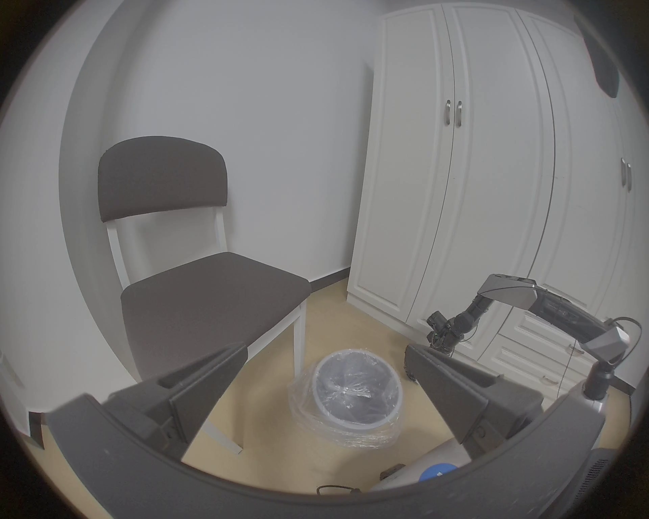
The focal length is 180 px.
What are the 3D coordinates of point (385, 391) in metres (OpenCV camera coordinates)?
(0.161, 0.345, 0.380)

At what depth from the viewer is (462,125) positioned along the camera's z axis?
1.467 ft

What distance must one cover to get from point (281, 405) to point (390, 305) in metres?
0.68

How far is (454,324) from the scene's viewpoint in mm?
412

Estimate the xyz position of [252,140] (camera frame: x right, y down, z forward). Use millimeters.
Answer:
(-288, -480, 586)

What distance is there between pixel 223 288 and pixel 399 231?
2.363ft

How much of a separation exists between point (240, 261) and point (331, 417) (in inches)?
18.54

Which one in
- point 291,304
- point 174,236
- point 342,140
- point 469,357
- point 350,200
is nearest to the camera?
point 291,304

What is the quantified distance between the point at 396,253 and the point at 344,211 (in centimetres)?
49.7

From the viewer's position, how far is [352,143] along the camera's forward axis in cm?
96.2

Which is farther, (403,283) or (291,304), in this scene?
(403,283)

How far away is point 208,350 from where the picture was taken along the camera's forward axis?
21.0 centimetres

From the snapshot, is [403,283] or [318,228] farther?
[318,228]

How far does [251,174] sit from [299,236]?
404 mm

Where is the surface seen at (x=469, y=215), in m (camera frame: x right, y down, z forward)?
(0.541, -0.168, 0.530)

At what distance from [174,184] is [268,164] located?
0.41 metres

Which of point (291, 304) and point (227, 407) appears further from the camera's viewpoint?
point (227, 407)

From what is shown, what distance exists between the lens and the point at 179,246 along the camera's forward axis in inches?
21.01

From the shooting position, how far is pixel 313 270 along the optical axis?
1.13 m

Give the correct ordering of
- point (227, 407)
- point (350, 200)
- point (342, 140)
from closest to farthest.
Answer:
point (227, 407), point (342, 140), point (350, 200)

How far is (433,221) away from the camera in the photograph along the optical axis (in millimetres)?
636

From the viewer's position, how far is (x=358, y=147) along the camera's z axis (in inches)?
39.88

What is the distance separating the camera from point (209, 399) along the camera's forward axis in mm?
56
